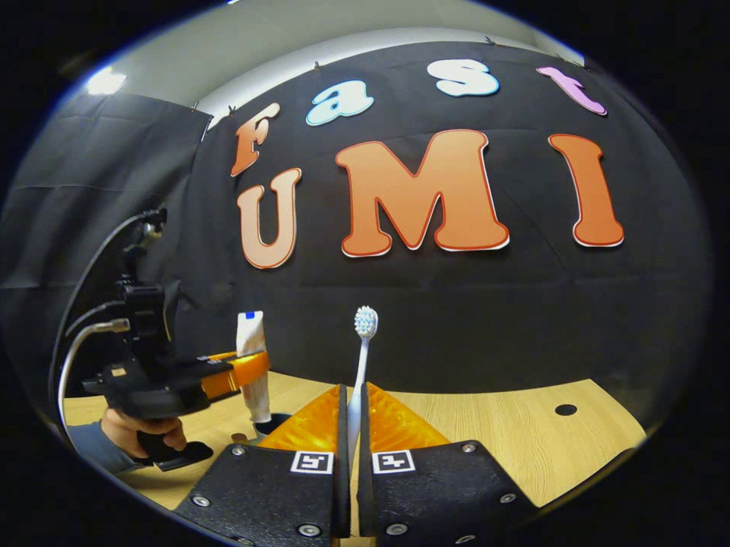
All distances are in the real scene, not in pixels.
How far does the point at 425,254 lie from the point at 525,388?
0.450 metres

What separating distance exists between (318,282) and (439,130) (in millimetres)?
516

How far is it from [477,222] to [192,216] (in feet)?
3.069

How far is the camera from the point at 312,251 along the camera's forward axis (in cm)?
59.9

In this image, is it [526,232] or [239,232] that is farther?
[239,232]

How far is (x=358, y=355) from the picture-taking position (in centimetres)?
57.6

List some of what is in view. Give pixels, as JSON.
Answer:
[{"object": "toothpaste tube", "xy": [252, 342]}, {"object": "white toothbrush", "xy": [363, 357]}]

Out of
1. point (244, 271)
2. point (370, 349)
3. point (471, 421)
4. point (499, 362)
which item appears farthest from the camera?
point (244, 271)

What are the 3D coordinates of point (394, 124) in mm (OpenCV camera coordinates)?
(78, -411, 488)

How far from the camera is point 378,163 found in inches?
19.99

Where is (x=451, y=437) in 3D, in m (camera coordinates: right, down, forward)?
(0.165, 0.336, 0.326)

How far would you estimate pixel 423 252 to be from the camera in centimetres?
49.2

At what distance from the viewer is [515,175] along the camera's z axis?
391mm

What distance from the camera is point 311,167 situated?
0.589 m

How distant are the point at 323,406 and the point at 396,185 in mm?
495

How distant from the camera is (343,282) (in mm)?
574

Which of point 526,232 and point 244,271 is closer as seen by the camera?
point 526,232

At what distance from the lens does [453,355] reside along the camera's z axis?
0.490 metres
